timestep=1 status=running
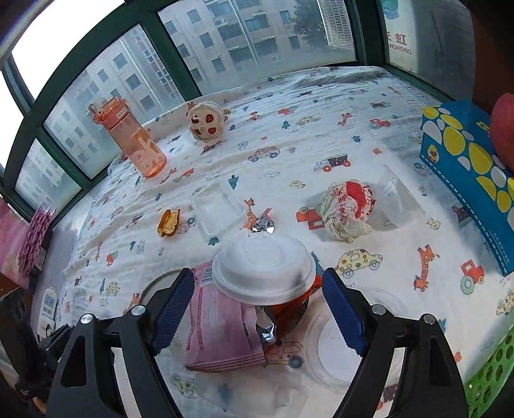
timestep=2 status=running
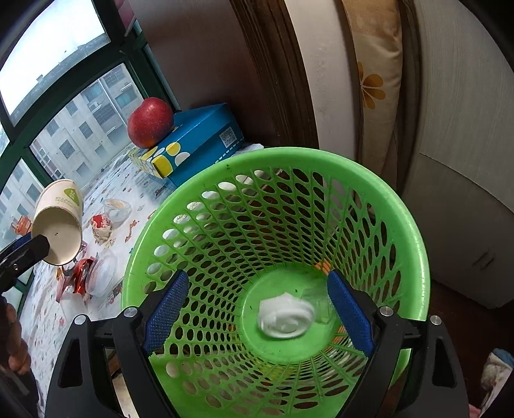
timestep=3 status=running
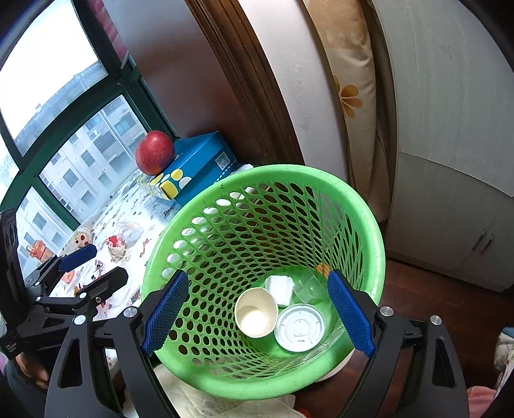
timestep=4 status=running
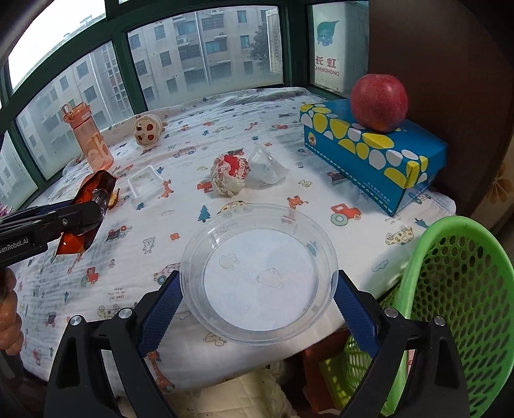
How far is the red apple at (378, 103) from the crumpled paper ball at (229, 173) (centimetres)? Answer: 22 centimeters
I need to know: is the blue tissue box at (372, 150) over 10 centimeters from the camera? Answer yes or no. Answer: yes
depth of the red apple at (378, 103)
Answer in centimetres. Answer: 17 centimeters
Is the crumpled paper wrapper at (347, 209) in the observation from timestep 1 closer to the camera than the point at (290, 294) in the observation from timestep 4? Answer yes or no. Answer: no
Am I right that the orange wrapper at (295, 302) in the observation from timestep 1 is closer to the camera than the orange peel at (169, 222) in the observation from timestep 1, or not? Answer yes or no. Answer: yes
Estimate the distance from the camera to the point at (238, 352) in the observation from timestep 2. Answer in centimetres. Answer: 25 centimeters
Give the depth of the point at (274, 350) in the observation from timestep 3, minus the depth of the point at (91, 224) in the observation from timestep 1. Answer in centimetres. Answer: -13 centimeters
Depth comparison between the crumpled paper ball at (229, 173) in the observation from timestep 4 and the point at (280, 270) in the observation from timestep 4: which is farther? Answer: the crumpled paper ball at (229, 173) in the observation from timestep 4
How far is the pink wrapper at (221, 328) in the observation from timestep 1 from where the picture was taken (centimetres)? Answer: 12 centimeters
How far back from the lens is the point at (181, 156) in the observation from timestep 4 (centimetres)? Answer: 39 centimeters
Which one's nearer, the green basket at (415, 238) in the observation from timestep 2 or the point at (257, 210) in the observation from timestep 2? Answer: the green basket at (415, 238) in the observation from timestep 2
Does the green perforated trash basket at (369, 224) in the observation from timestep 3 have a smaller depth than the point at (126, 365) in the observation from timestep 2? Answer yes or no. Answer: no
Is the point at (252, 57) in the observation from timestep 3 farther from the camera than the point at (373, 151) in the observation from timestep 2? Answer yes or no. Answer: no
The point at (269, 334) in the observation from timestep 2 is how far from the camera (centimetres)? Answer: 29 centimeters
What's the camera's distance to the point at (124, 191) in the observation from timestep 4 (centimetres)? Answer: 34 centimeters
